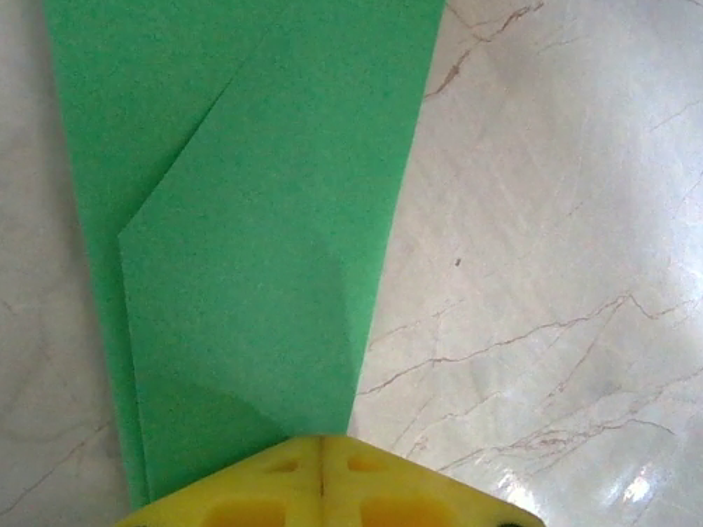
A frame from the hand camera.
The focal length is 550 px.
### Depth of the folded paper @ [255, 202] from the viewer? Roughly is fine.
The depth is 8cm.

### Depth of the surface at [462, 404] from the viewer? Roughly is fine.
The depth is 12cm.

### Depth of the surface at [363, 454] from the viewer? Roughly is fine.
The depth is 8cm.

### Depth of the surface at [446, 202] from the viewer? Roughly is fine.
The depth is 11cm.

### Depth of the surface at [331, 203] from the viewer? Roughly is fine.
The depth is 9cm.

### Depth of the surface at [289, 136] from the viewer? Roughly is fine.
The depth is 9cm.

